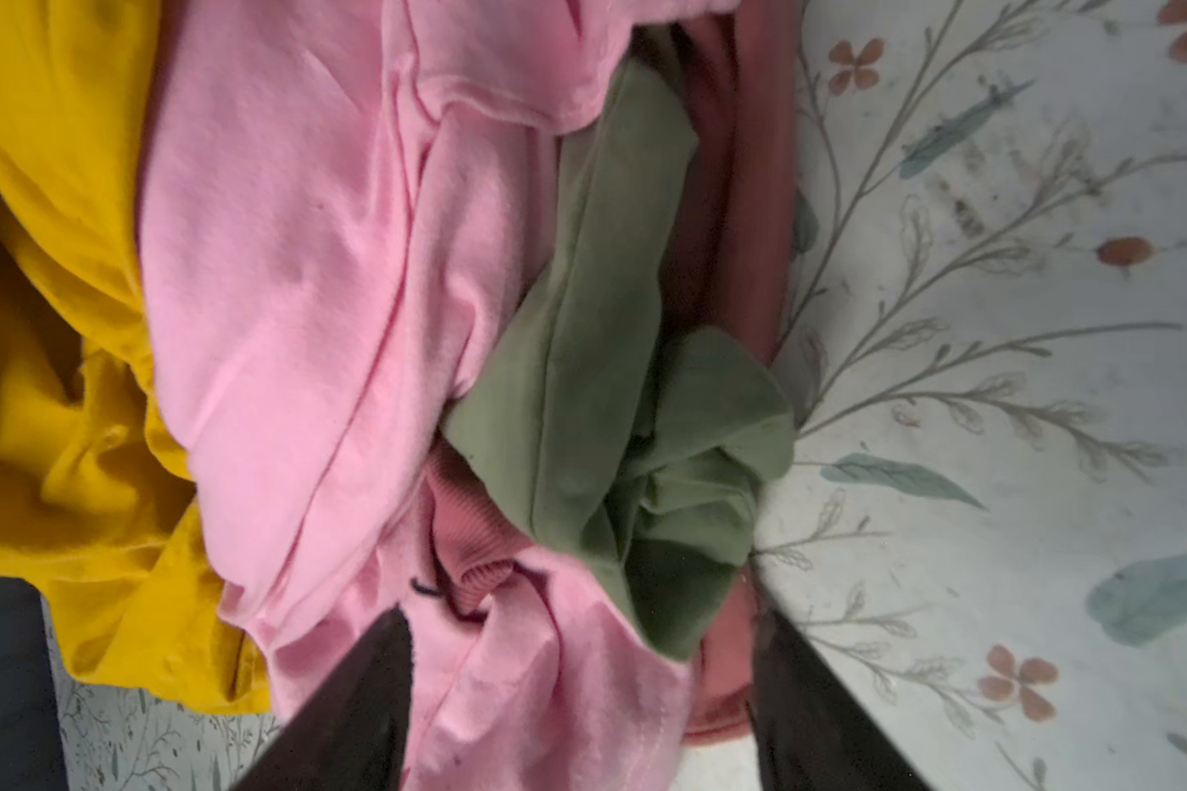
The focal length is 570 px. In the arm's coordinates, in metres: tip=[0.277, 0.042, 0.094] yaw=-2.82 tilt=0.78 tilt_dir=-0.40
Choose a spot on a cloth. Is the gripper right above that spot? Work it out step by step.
Cloth: at (625, 442)
Spot straight below the gripper: (724, 531)
Gap right in the picture ≈ -0.008 m
Gap up in the picture ≈ 0.026 m
Picture right, in the arm's axes = (cos(yaw), sin(yaw)) = (cos(-2.82), sin(-2.82)) = (-0.949, -0.316)
Picture up, in the arm's axes = (-sin(yaw), cos(yaw)) = (0.316, -0.949)
Move = gap right × picture right + gap up × picture up = -0.008 × (-0.949, -0.316) + 0.026 × (0.316, -0.949) = (0.016, -0.022) m
Goal = tip + move = (0.277, 0.042) + (0.016, -0.022) = (0.293, 0.020) m
Distance to move = √(0.016² + (-0.022)²) = 0.027 m
Lined up (within 0.02 m)? 0.027 ≥ 0.02, so no
